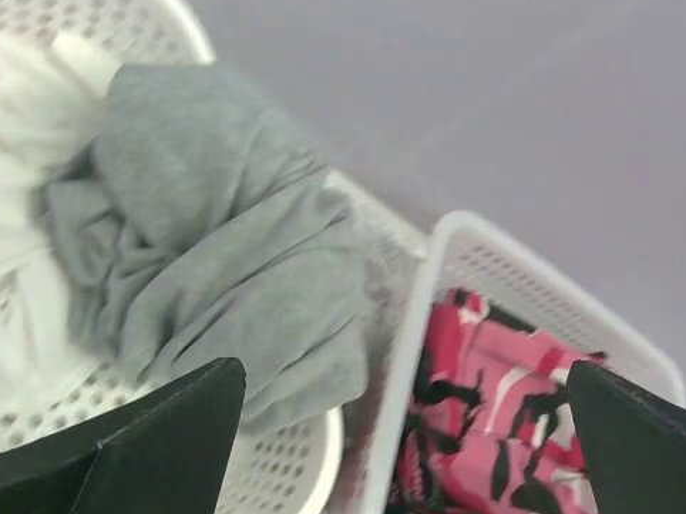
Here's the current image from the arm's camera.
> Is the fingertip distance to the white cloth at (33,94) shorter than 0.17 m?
no
